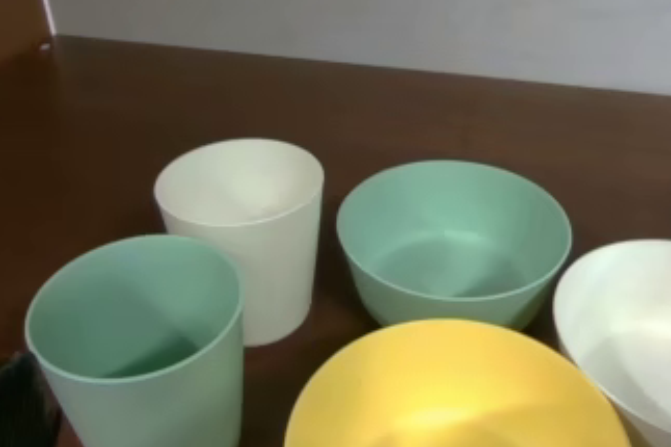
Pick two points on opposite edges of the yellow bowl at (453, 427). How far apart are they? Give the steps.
Real size: about 11.9 cm
Opposite edges: (289, 419), (618, 419)
Apparent size = 618 - 289 = 329 px
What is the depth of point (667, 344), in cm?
33.4
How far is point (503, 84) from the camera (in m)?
0.619
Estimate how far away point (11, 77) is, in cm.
64.0
